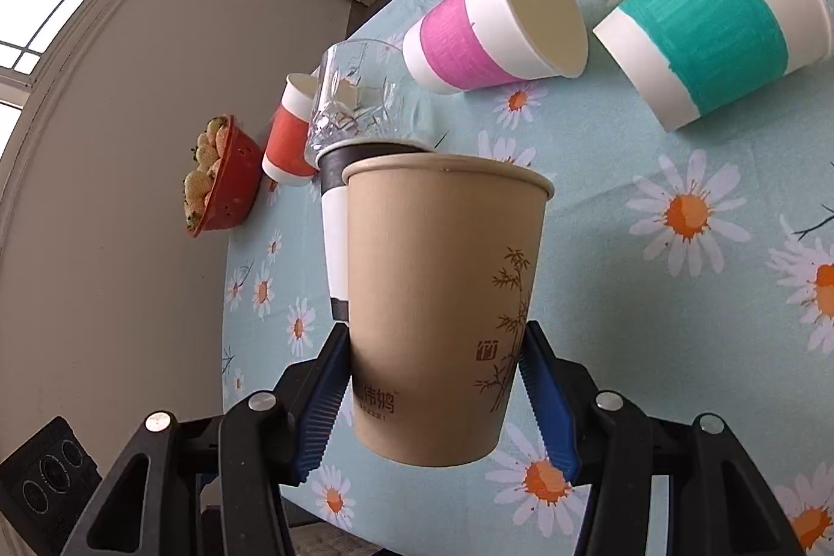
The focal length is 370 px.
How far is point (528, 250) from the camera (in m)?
0.098
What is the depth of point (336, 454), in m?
0.241
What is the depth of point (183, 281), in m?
0.653
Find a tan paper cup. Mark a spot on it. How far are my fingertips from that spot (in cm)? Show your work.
Where the fingertips would meet: pixel (435, 342), depth ≈ 12.9 cm
Tan paper cup: pixel (442, 233), depth ≈ 8.9 cm
Ahead = object depth − fingertip depth = 8.9 − 12.9 = -4.0 cm
Right of the fingertips ≈ 0.1 cm
Down from the fingertips ≈ -3.8 cm
Total distance = √(ahead² + right² + down²) = √((-4.0)² + 0.1² + (-3.8)²) = 5.5 cm
